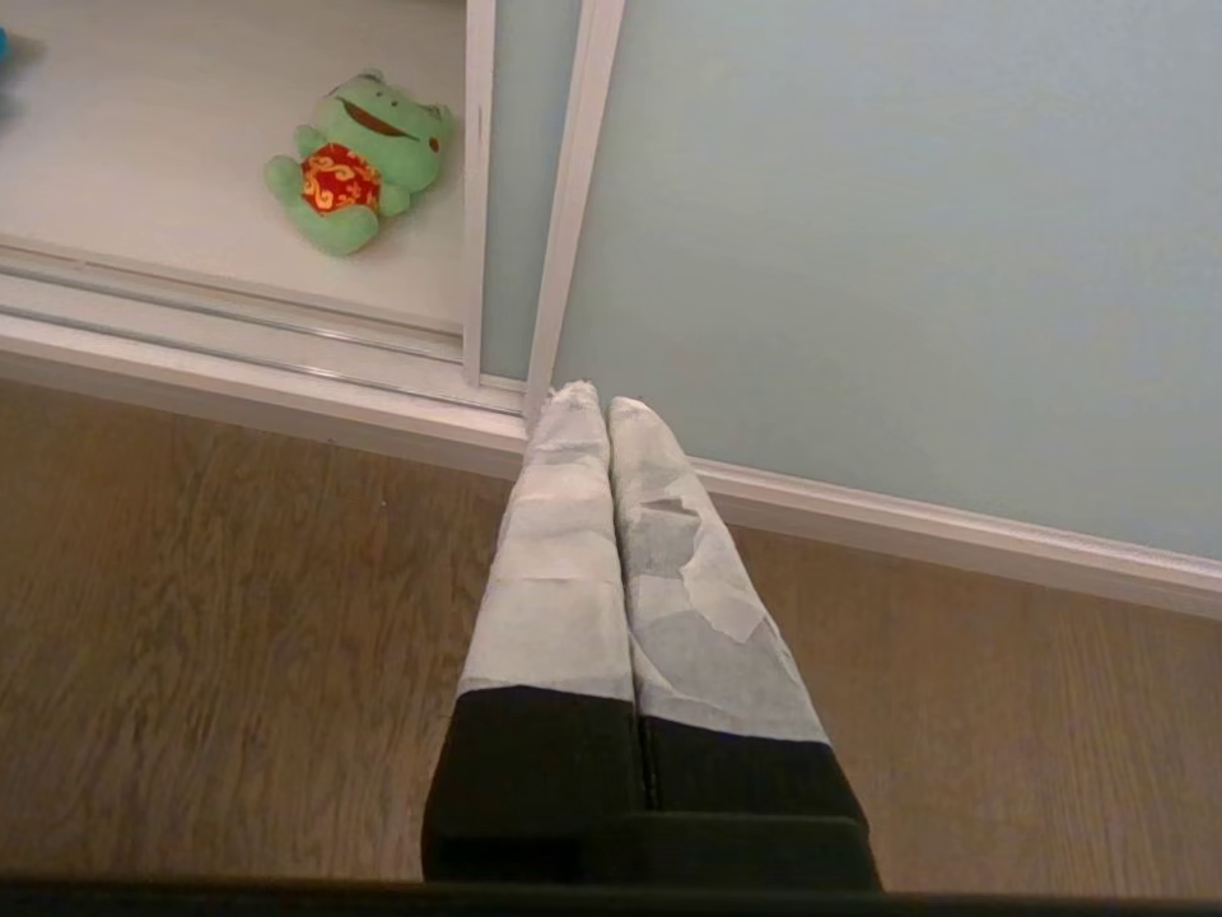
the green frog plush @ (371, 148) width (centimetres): 16
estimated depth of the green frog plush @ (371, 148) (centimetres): 75
